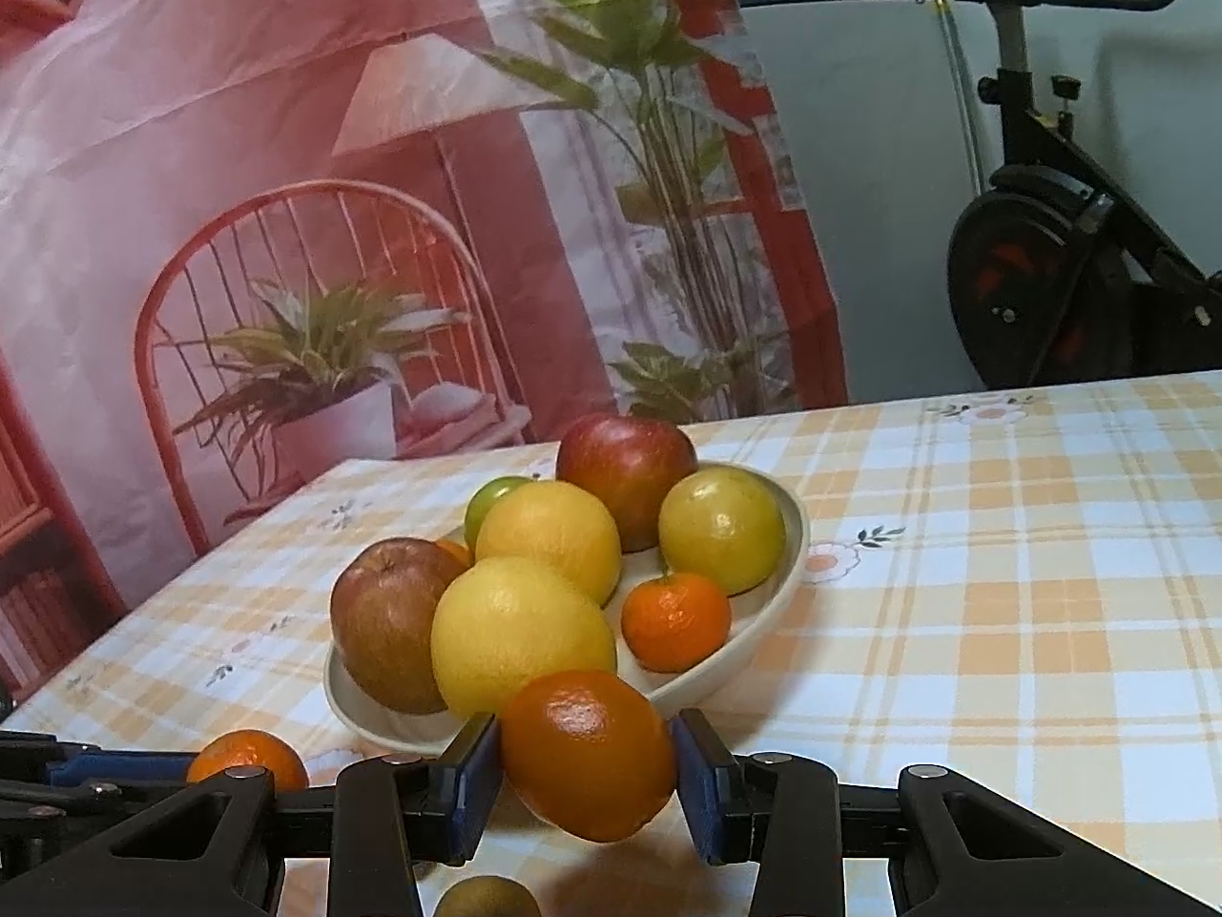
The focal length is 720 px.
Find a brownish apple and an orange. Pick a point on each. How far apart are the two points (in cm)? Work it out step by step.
Brownish apple: pixel (383, 600), depth ≈ 24.0 cm
Orange: pixel (585, 751), depth ≈ 12.9 cm
Difference across the image ≈ 7.3 cm
Depth difference = 24.0 - 12.9 = 11.1 cm
Distance = √(difference across the image² + depth difference²) = √(7.3² + 11.1²) = 13.3 cm
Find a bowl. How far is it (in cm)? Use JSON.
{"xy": [358, 708], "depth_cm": 24.8}
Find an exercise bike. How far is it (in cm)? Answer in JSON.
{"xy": [1067, 286], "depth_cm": 91.6}
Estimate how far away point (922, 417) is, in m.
0.364
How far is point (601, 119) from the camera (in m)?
0.764
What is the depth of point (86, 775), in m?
0.162
